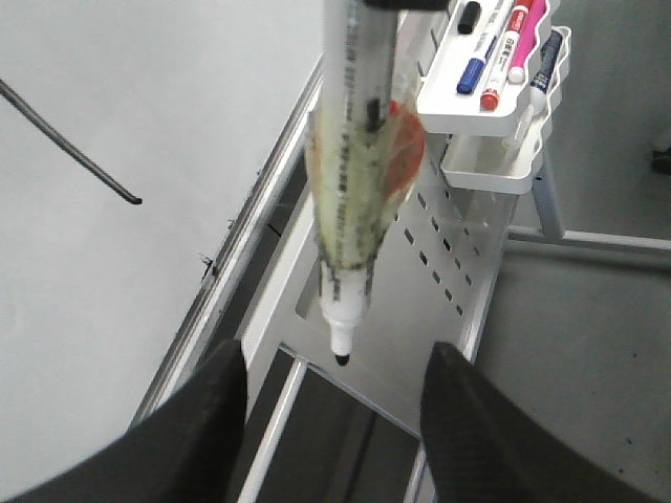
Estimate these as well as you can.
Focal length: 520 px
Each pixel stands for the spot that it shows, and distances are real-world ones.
d(the spot at pixel (288, 366), the spot at pixel (41, 93)): 8.4 inches
range offset the spot at pixel (255, 363) behind the spot at pixel (386, 183): 6.9 inches
3D distance between the spot at pixel (255, 363) and the spot at pixel (124, 402): 3.1 inches
